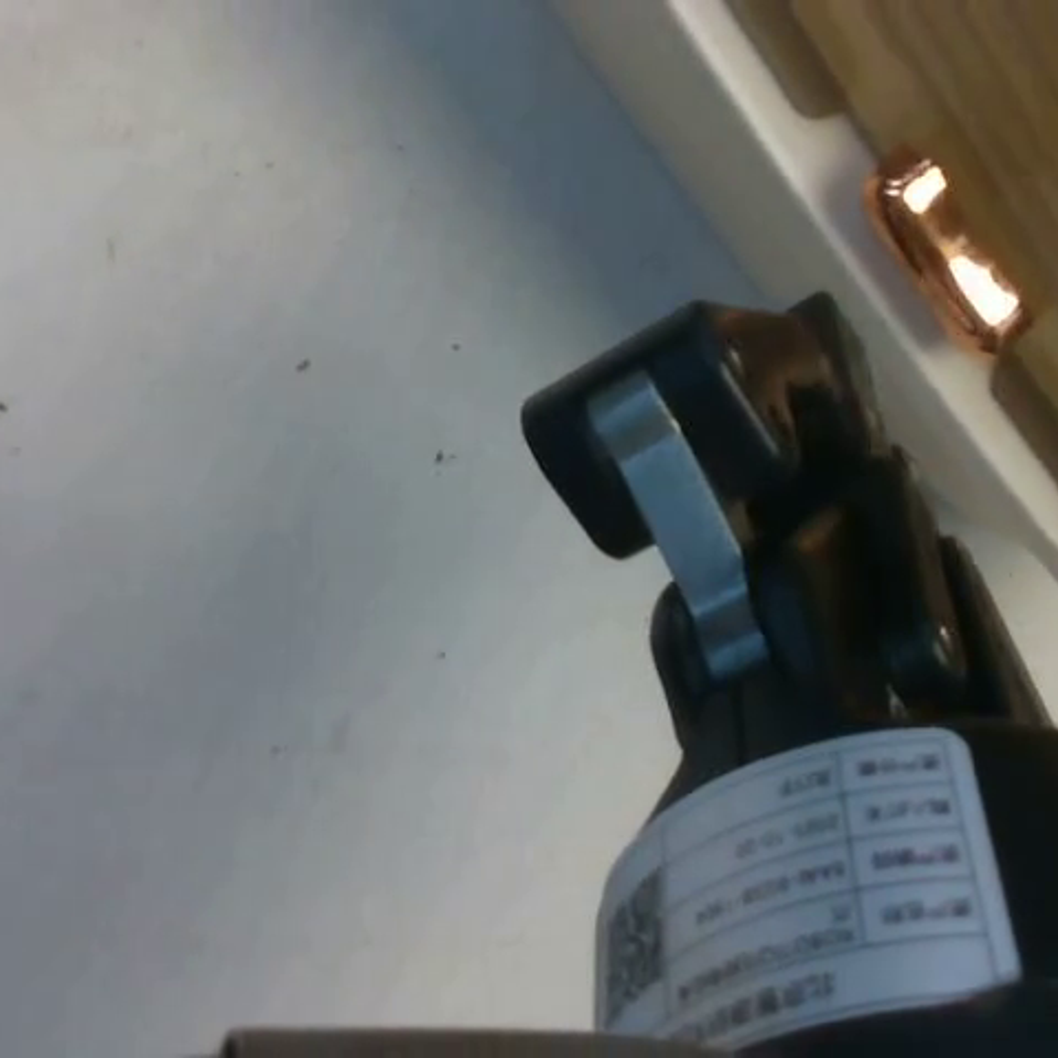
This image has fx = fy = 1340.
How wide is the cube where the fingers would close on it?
There isn't a cube in this view.
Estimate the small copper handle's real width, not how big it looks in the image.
Approx. 1.1 cm
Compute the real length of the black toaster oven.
I'd need a view that shows the black toaster oven, and this one doesn't.
